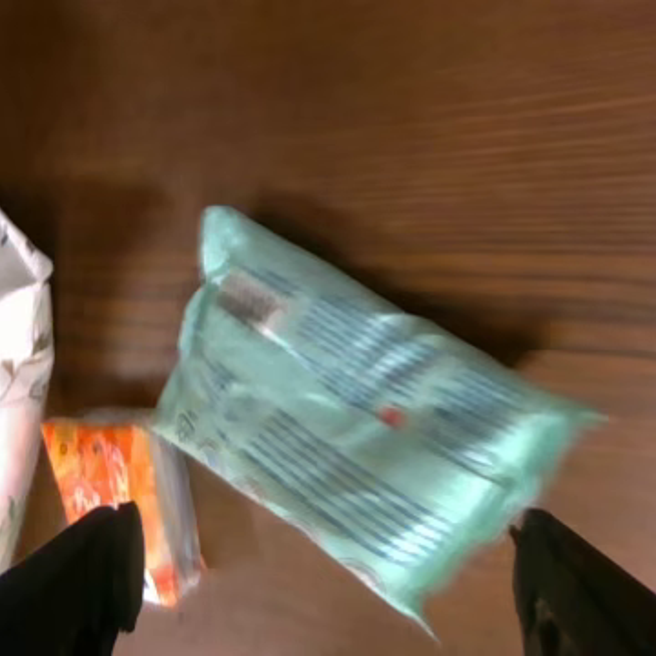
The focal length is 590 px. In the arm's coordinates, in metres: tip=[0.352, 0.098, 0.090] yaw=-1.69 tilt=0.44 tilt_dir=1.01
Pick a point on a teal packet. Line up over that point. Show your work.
Teal packet: at (347, 412)
Going straight down, the gripper lands at: (414, 399)
Error right in the image ~ -0.018 m
Error up in the image ~ -0.006 m
Image right, in the arm's axes = (cos(yaw), sin(yaw)) = (cos(-1.69), sin(-1.69)) = (-0.119, -0.993)
Image up, in the arm's axes = (-sin(yaw), cos(yaw)) = (0.993, -0.119)
Move = error right * image right + error up * image up = -0.018 * (-0.119, -0.993) + (-0.006) * (0.993, -0.119) = (-0.004, 0.019) m
Goal = tip + move = (0.352, 0.098) + (-0.004, 0.019) = (0.348, 0.117) m
Distance to move = sqrt((-0.004)**2 + 0.019**2) = 0.019 m
Lined up already (within 0.02 m)? 0.019 < 0.02, so yes
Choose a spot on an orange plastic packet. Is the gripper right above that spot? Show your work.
Orange plastic packet: at (117, 465)
Going straight down, the gripper lands at: (414, 399)
Error right in the image ~ -0.111 m
Error up in the image ~ -0.047 m
Image right, in the arm's axes = (cos(yaw), sin(yaw)) = (cos(-1.69), sin(-1.69)) = (-0.119, -0.993)
Image up, in the arm's axes = (-sin(yaw), cos(yaw)) = (0.993, -0.119)
Move = error right * image right + error up * image up = -0.111 * (-0.119, -0.993) + (-0.047) * (0.993, -0.119) = (-0.033, 0.116) m
Goal = tip + move = (0.352, 0.098) + (-0.033, 0.116) = (0.319, 0.214) m
Distance to move = sqrt((-0.033)**2 + 0.116**2) = 0.121 m
Lined up (within 0.02 m)? 0.121 >= 0.02, so no
